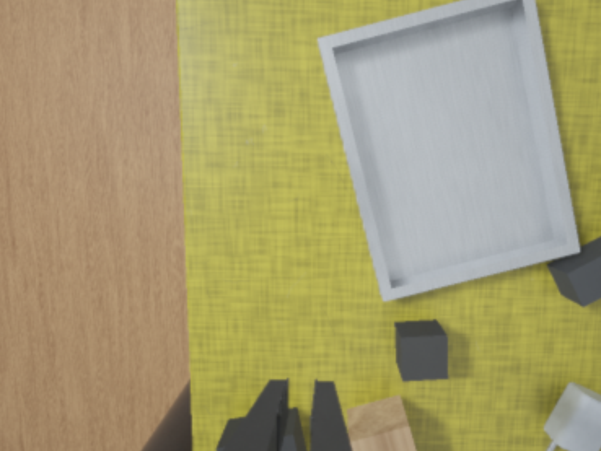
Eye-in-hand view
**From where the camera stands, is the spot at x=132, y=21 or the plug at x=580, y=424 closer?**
Looking at the spot at x=132, y=21 and the plug at x=580, y=424, the camera sits closer to the plug at x=580, y=424.

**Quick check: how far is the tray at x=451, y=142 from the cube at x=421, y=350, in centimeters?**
The distance separating the tray at x=451, y=142 and the cube at x=421, y=350 is roughly 14.1 cm.

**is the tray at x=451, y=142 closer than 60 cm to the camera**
yes

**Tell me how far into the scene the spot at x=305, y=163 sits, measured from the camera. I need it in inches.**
The spot at x=305, y=163 is at a depth of 12.1 in.

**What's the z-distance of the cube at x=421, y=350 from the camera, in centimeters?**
From where the picture was taken, the cube at x=421, y=350 is about 28.5 cm away.

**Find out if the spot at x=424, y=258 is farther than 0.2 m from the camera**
yes

